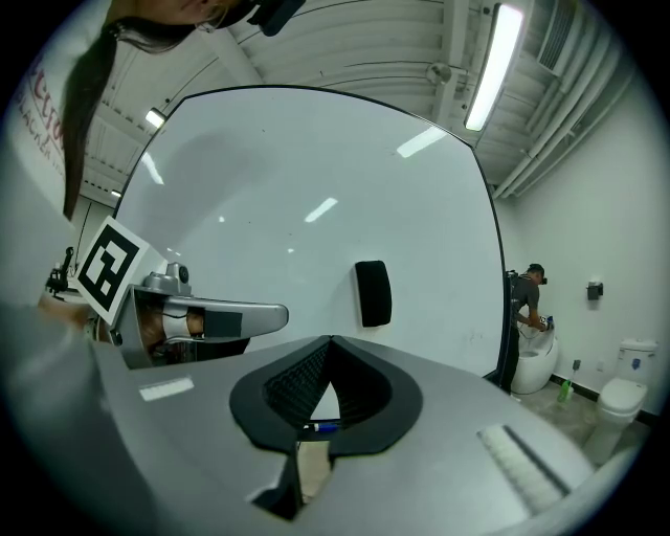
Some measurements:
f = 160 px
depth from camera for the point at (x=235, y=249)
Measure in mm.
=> 247
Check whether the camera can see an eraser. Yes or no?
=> yes
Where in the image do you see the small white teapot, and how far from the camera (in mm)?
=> no small white teapot in view
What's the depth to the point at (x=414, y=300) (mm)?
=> 293
